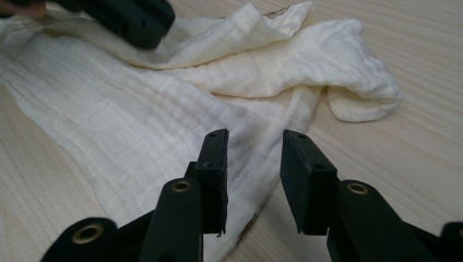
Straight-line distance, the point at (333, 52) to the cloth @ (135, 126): 14 centimeters.
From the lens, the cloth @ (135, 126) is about 16 centimeters away.
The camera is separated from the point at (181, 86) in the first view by 16 centimeters.
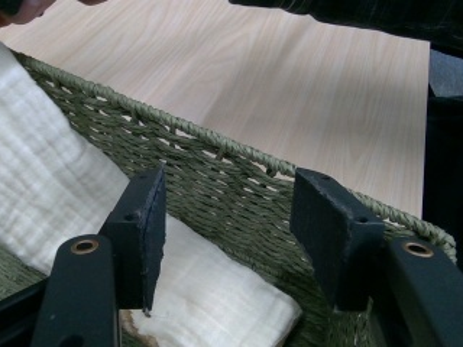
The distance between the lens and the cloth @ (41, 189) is 17 centimeters.
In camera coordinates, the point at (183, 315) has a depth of 20 centimeters.
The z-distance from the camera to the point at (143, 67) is 36 centimeters.
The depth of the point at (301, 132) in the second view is 34 centimeters.
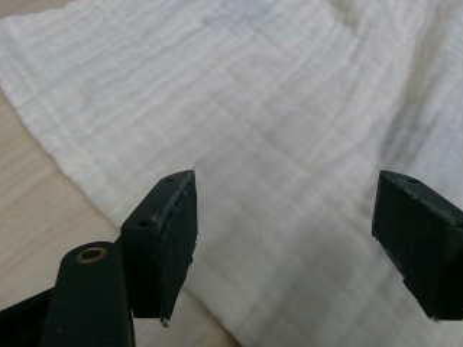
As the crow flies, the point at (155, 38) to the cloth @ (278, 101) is 8 centimeters.
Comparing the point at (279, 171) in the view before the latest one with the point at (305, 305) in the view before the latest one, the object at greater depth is the point at (305, 305) in the view before the latest one.
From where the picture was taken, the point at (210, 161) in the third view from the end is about 7 centimeters away.
